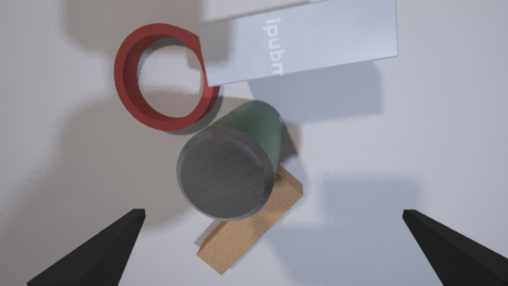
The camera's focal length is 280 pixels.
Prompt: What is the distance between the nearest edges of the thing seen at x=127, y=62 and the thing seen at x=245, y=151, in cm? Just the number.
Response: 2.0

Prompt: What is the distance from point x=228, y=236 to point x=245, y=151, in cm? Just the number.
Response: 16.2

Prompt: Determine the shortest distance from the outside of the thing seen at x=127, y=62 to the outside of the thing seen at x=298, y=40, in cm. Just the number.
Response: 2.3

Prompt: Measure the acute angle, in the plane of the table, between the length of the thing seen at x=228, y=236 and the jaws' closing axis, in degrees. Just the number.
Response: 51

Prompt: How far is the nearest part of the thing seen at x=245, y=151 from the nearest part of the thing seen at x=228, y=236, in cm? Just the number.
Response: 1.3

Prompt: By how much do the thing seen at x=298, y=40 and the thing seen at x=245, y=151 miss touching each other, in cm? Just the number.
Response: 2.0

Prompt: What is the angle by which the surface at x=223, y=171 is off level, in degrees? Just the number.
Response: 0

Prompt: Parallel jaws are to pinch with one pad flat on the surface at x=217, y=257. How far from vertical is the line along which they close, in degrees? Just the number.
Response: 0

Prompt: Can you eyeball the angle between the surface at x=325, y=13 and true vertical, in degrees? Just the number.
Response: 90

